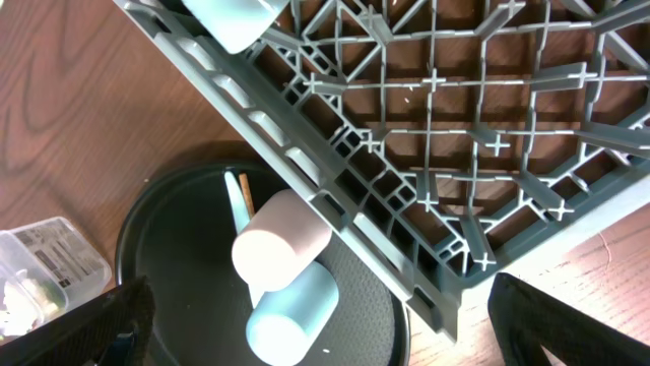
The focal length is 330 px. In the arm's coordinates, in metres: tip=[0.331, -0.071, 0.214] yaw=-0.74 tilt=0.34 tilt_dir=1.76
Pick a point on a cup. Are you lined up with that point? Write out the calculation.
Cup: at (236, 19)
Spot straight below the gripper: (388, 170)
Offset right in the picture ≈ -0.090 m
Offset up in the picture ≈ 0.107 m
Picture right, in the arm's axes = (cos(yaw), sin(yaw)) = (cos(-0.74), sin(-0.74)) = (0.738, -0.674)
Picture up, in the arm's axes = (-sin(yaw), cos(yaw)) = (0.674, 0.738)
Move = offset right × picture right + offset up × picture up = -0.090 × (0.738, -0.674) + 0.107 × (0.674, 0.738) = (0.006, 0.140) m
New position = tip + move = (0.331, -0.071) + (0.006, 0.140) = (0.337, 0.069) m
Length of the move = √(0.006² + 0.140²) = 0.140 m
Lined up (within 0.02 m)? 0.140 ≥ 0.02, so no
